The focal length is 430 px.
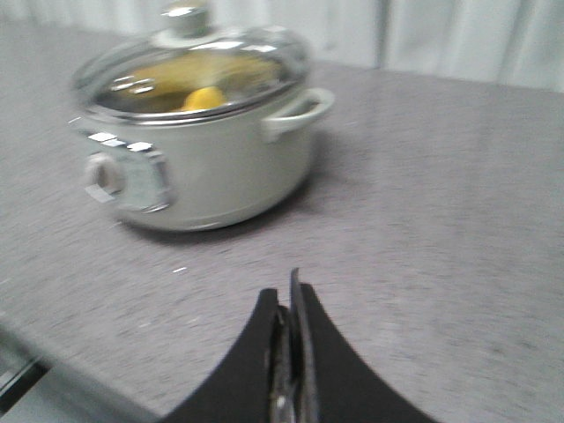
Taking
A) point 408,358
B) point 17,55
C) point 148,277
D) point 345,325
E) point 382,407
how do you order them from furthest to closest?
point 17,55
point 148,277
point 345,325
point 408,358
point 382,407

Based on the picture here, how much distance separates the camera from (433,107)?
25.02 inches

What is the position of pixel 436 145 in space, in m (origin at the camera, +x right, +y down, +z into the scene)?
(0.200, -0.070, 0.555)

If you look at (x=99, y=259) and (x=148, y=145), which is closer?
(x=148, y=145)

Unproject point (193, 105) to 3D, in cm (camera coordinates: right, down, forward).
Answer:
(-8.0, -9.0, 40.8)

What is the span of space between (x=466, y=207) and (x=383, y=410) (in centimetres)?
43.3

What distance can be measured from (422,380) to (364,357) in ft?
0.140

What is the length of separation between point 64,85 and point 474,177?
0.718 m

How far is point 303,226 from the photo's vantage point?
0.450 meters

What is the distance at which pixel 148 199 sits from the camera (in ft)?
1.300

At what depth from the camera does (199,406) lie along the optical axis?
2.57 inches

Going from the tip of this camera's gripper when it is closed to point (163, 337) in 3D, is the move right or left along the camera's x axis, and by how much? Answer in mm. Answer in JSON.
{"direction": "left", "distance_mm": 97}

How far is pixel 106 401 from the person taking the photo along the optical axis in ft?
1.132

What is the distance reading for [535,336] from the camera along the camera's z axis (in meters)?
0.333

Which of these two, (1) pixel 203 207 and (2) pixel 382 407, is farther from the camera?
(1) pixel 203 207

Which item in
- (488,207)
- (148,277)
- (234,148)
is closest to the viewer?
(234,148)

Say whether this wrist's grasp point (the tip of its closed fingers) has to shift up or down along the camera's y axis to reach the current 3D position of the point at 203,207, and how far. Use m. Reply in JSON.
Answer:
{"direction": "up", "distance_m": 0.026}

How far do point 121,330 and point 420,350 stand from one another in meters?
0.242

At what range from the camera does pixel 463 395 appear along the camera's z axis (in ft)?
0.988

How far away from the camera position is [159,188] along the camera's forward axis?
386 mm

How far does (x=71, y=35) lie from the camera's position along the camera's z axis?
1.047 metres

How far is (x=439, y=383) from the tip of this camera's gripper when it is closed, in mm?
242

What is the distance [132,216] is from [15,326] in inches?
5.31

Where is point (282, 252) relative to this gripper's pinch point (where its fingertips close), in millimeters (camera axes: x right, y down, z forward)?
(0, 18, 306)

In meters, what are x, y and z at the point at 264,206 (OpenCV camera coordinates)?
(-0.015, 0.006, 0.441)

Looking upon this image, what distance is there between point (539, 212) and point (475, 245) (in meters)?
0.088

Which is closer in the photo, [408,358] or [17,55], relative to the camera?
[408,358]
